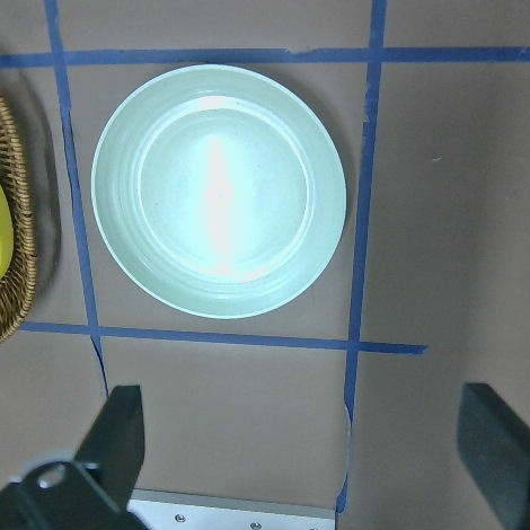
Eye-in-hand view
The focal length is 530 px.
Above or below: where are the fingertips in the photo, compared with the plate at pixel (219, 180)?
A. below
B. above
A
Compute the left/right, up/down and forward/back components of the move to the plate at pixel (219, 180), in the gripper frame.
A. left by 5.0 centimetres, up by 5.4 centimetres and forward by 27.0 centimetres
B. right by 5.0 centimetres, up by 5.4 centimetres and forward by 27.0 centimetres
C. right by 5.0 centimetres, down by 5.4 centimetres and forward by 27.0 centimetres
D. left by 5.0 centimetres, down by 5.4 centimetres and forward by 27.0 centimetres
A
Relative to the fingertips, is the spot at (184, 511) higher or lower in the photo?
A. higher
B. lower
B
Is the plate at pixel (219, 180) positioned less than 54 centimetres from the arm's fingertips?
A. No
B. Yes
B
